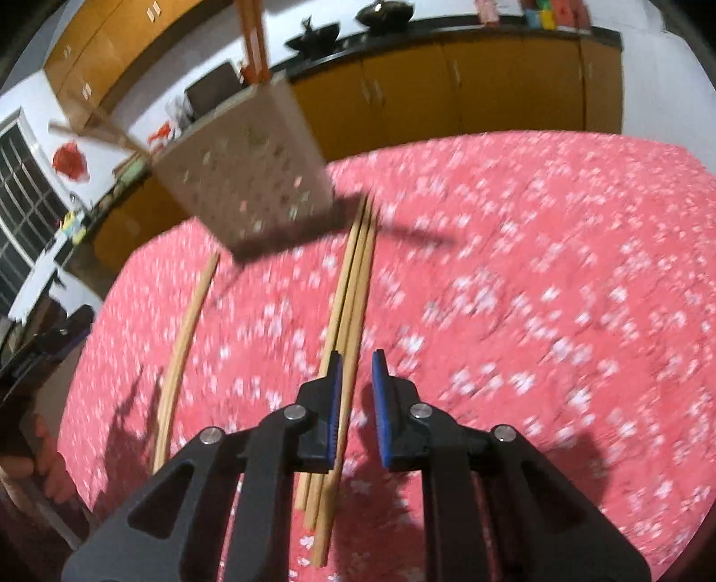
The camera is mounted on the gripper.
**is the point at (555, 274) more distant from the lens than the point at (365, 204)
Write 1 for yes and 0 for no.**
0

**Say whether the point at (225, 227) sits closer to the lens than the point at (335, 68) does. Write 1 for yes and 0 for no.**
1

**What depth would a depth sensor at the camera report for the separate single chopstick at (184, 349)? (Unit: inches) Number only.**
8.5

